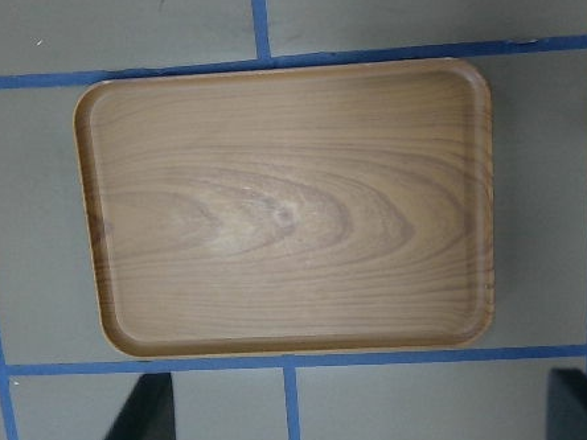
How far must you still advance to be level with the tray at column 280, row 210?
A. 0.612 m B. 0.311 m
B.
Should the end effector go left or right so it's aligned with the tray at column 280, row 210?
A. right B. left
B.
